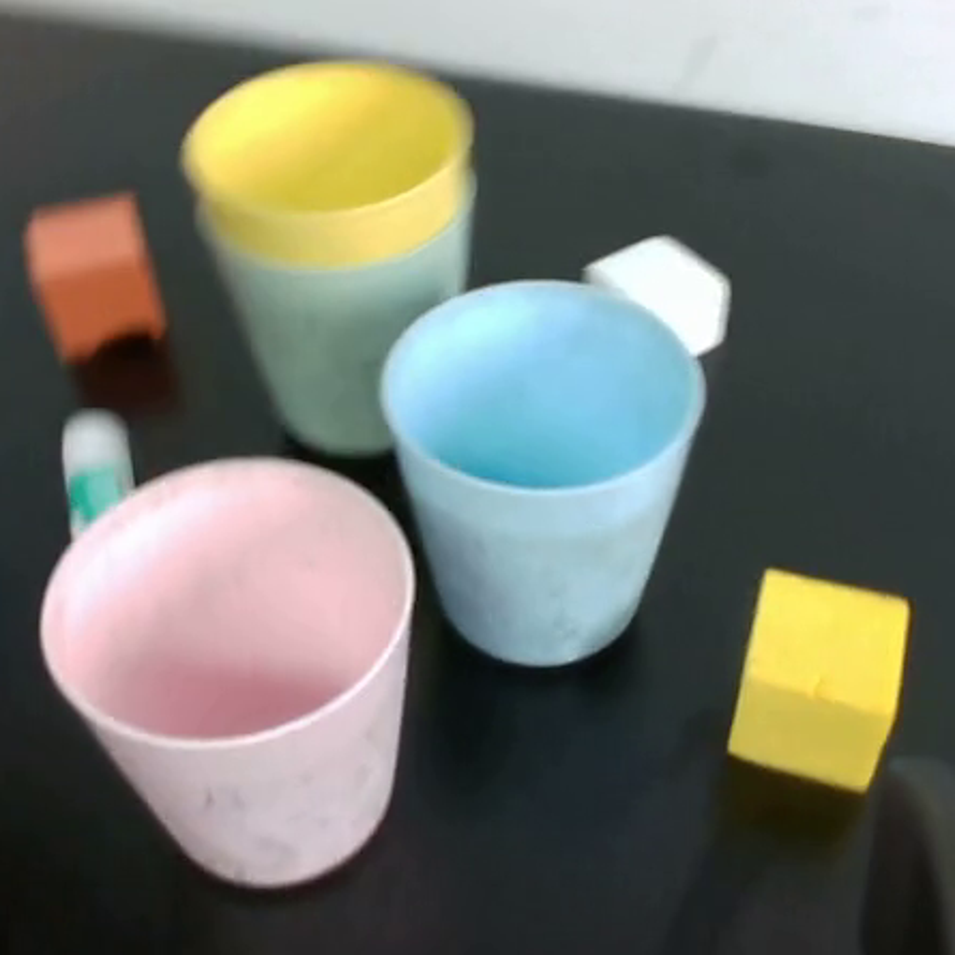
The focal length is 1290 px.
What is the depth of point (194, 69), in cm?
60.1
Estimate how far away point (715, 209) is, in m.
0.506
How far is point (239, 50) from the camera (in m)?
0.616
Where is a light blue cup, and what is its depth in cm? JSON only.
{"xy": [544, 466], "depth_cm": 38.6}
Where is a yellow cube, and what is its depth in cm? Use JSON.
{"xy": [820, 677], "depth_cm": 31.4}
